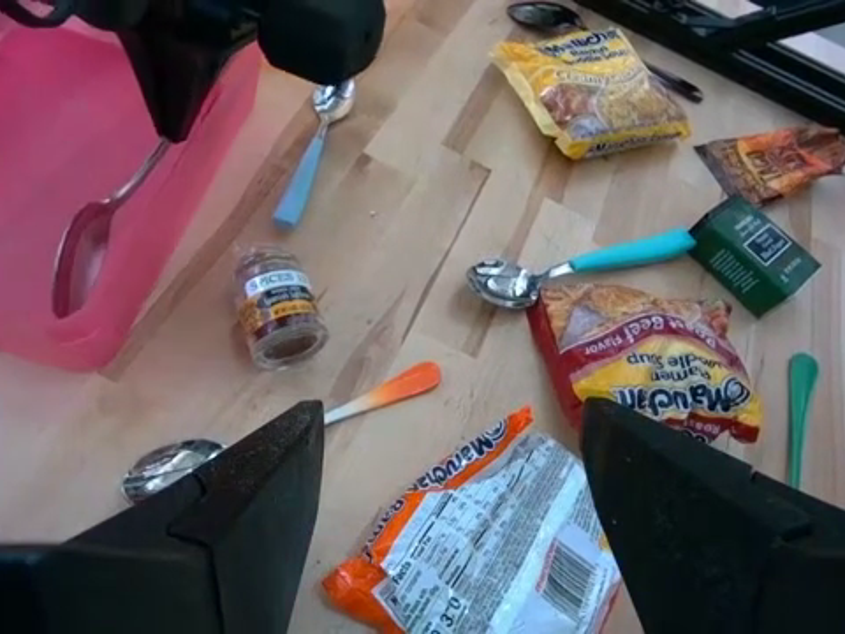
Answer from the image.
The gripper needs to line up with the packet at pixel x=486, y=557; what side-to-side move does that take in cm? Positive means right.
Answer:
2.6
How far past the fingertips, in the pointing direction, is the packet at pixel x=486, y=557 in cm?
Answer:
10.3
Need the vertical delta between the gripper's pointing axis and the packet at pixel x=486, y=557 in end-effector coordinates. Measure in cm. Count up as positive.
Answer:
-12.6
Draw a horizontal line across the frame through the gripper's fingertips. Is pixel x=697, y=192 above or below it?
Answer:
above
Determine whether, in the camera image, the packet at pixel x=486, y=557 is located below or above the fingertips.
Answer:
below
